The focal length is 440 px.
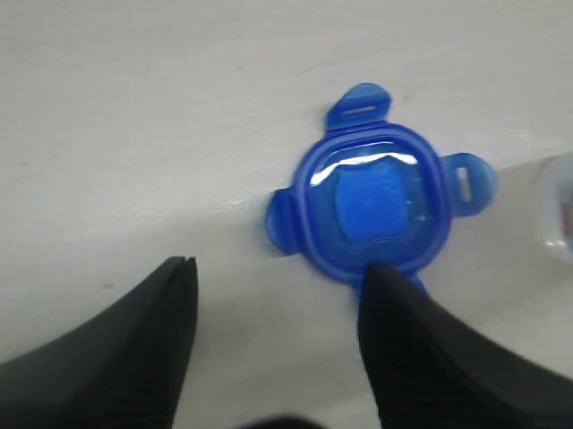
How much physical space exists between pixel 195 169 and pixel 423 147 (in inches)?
4.67

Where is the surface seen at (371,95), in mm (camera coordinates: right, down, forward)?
(43, -49, 218)

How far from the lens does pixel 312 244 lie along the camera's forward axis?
222 millimetres

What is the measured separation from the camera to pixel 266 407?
217mm

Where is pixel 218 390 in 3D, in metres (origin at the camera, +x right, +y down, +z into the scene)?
(-0.032, 0.095, 0.214)

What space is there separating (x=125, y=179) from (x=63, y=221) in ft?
0.113

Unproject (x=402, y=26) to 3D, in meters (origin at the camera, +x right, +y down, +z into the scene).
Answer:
(0.064, -0.092, 0.243)

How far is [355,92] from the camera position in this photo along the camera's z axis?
0.707 ft

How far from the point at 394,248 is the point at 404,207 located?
22 mm

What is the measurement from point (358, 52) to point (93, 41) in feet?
0.445

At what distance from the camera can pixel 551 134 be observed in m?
0.250

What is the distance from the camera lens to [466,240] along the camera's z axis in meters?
0.238

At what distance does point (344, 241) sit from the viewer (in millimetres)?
228

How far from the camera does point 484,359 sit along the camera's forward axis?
0.076 m

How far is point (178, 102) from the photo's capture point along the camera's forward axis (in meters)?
0.223

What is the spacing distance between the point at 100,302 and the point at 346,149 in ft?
0.466

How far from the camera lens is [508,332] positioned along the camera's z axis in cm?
23.7

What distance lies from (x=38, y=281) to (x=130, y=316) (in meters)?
0.148
